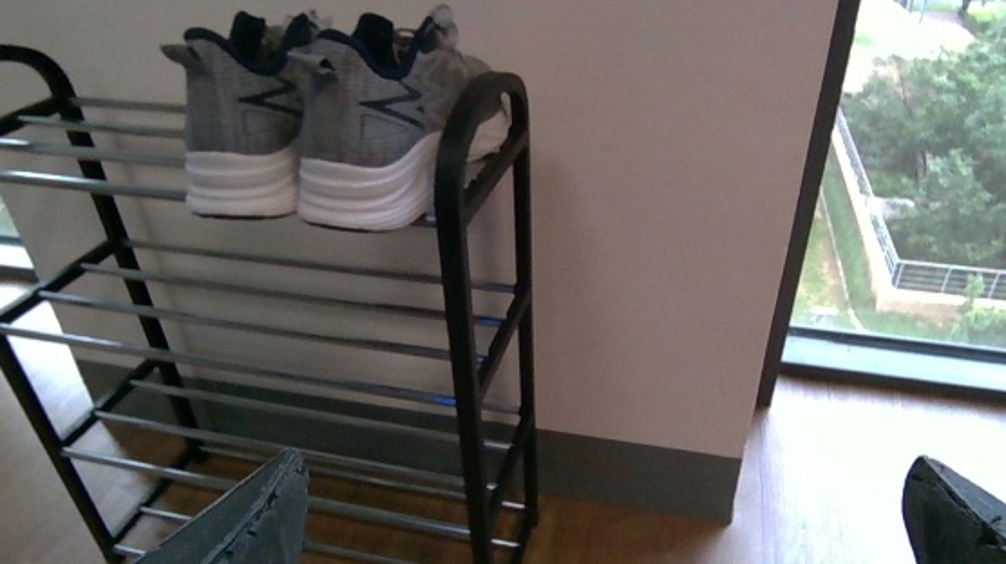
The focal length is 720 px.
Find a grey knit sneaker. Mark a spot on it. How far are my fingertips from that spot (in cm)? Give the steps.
Where the fingertips would meet: pixel (603, 475), depth ≈ 10.0 cm
Grey knit sneaker: pixel (384, 87), depth ≈ 44.8 cm
Ahead = object depth − fingertip depth = 44.8 − 10.0 = 34.8 cm
Right of the fingertips ≈ -10.9 cm
Down from the fingertips ≈ -16.4 cm
Distance = √(ahead² + right² + down²) = √(34.8² + (-10.9)² + (-16.4)²) = 40.0 cm
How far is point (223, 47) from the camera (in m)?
0.472
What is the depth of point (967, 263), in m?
1.107
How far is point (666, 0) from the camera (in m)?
0.547
